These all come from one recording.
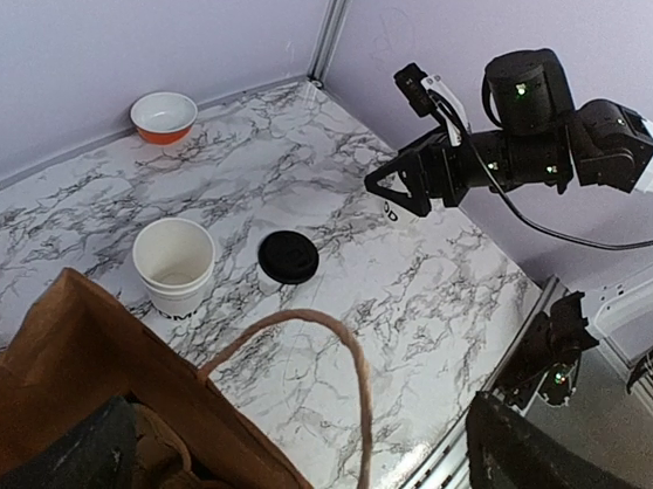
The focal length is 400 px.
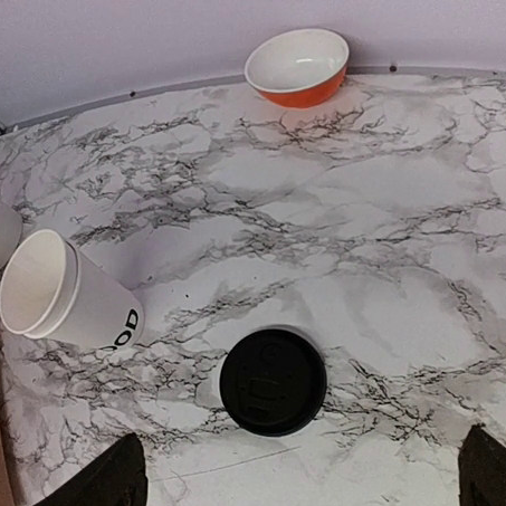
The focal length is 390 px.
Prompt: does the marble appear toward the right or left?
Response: Right

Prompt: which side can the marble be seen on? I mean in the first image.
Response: Right

